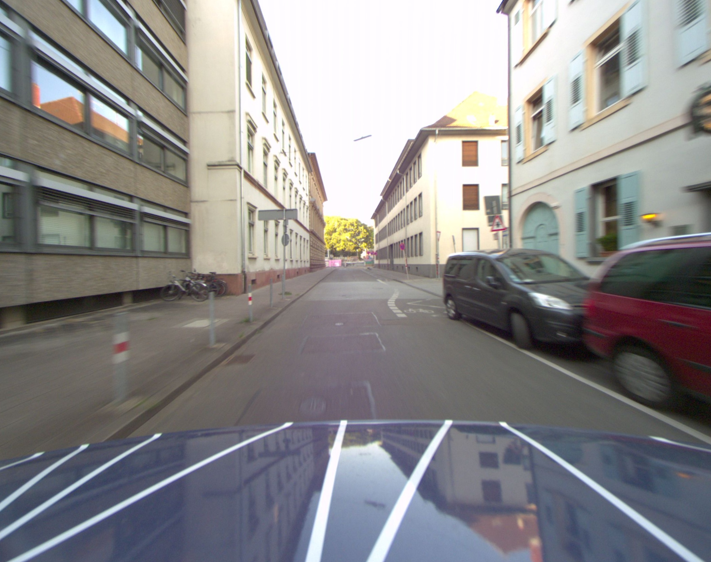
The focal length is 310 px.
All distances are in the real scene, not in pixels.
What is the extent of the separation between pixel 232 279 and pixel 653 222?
1348 centimetres

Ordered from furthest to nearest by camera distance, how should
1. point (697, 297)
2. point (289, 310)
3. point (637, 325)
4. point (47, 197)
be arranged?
point (289, 310)
point (47, 197)
point (637, 325)
point (697, 297)

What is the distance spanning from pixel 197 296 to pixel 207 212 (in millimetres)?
4191

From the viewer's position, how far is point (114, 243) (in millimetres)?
14131

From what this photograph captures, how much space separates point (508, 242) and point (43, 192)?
49.0 feet

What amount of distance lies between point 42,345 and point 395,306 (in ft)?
30.7

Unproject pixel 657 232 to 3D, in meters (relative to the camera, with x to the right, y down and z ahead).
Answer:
(6.46, -1.07, 6.88)

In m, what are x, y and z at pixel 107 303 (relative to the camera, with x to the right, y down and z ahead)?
(-7.43, 0.68, 9.02)

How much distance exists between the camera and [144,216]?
9.85m

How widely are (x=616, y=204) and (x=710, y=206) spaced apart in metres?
2.72

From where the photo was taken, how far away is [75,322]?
7.89 metres

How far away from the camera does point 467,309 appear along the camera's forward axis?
23.6 ft

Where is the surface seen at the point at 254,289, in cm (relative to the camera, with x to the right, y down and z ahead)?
(-530, 39, 1601)

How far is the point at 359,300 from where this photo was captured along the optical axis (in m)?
13.5

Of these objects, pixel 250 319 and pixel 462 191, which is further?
pixel 462 191

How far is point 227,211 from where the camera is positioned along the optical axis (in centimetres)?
1321

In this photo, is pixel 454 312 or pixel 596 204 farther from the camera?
pixel 596 204

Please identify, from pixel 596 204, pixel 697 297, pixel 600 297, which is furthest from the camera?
pixel 596 204

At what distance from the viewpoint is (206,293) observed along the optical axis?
11.0 m

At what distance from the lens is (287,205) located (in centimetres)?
2535

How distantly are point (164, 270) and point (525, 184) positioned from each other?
45.4 feet

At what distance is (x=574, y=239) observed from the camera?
368 inches

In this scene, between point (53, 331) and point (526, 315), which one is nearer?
point (526, 315)
